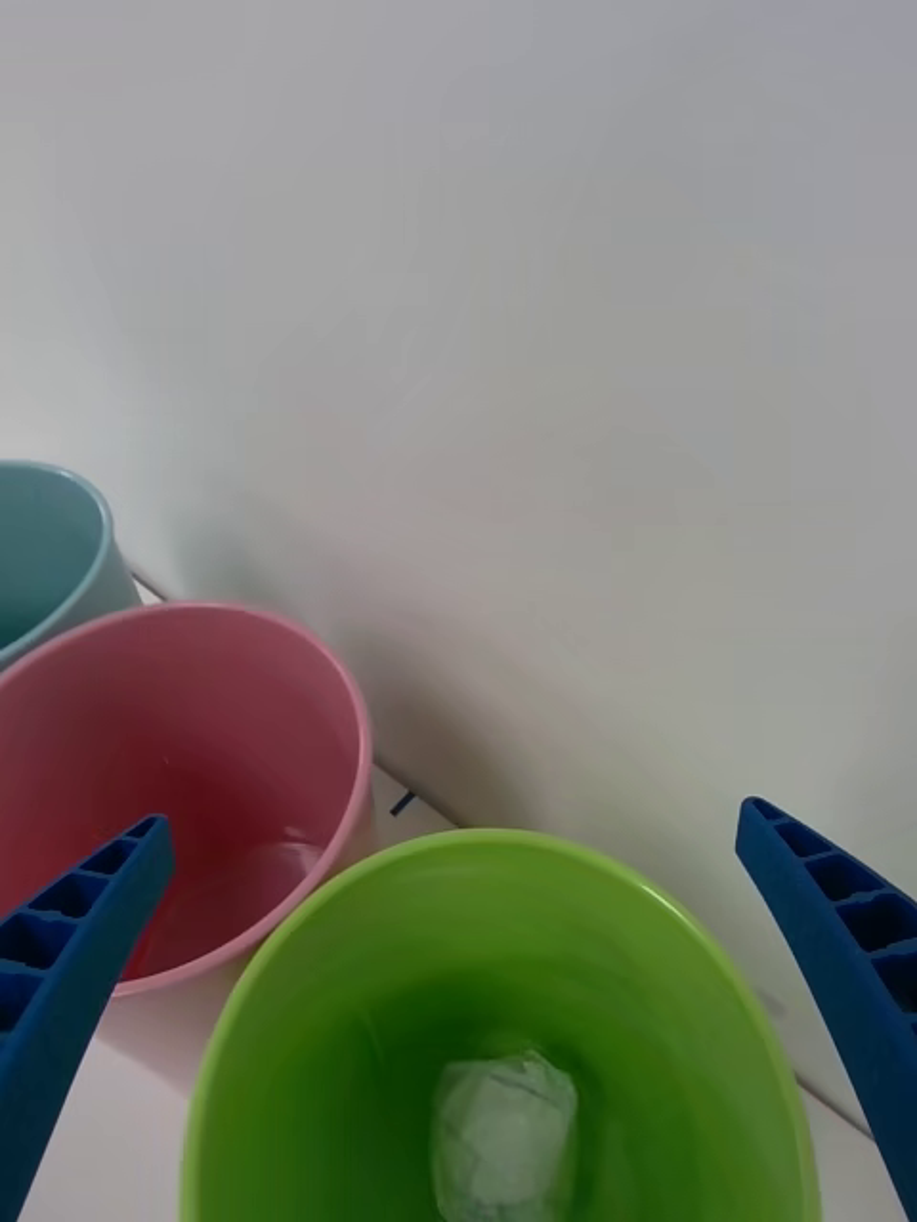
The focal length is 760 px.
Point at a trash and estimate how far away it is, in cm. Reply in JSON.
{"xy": [505, 1129], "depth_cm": 32.9}
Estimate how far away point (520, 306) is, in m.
0.260
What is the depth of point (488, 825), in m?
0.495
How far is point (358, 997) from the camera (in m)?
0.298
